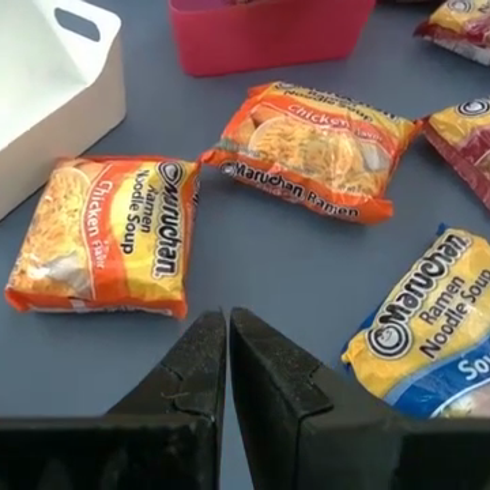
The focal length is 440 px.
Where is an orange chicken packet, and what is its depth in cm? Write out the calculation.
Location: (106, 234)
Endpoints: (27, 230), (190, 237)
Span in the image = √((190 − 27)² + (237 − 230)²) = 163 px
True span ≈ 10.6 cm
Distance = focal length × true span / span in the image = 440 × 10.6 / 163 = 28.6 cm
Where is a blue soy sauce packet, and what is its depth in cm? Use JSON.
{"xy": [462, 320], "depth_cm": 23.2}
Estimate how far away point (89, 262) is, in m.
0.26
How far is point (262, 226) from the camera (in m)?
0.31
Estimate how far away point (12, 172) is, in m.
0.31
